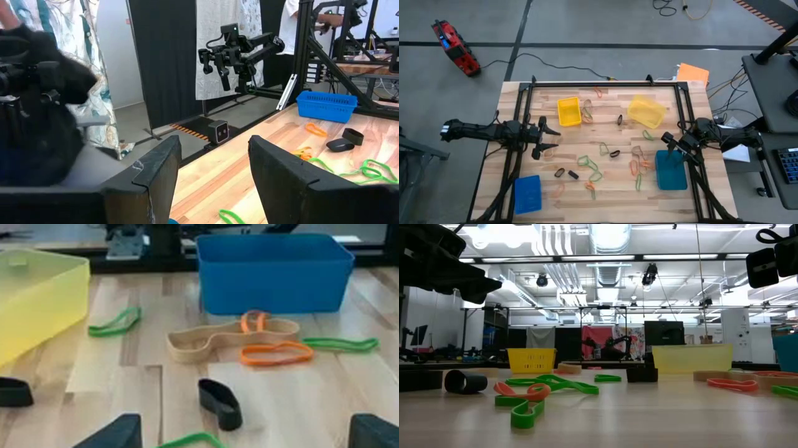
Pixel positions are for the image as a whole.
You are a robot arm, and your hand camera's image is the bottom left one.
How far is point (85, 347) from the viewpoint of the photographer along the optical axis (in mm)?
522

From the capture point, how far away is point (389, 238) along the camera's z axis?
758 mm

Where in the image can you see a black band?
(222, 403)

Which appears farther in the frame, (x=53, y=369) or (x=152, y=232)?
(x=152, y=232)

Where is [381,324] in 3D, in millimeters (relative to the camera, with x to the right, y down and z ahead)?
(212, -13, 572)

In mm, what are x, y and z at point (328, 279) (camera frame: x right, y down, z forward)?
(154, -68, 587)

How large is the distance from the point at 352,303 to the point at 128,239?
0.375m

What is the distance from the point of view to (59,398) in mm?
435

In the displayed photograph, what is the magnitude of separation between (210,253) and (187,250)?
0.102 metres

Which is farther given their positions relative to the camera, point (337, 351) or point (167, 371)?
point (337, 351)

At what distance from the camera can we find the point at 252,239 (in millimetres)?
674

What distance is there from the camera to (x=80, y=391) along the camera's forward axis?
0.445m

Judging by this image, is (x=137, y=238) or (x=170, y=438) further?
(x=137, y=238)

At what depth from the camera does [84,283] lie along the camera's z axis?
572 millimetres

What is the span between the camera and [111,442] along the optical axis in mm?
89

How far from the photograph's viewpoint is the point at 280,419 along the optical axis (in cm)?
40.4

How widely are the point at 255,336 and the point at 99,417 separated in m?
0.194

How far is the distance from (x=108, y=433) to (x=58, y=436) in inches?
12.28
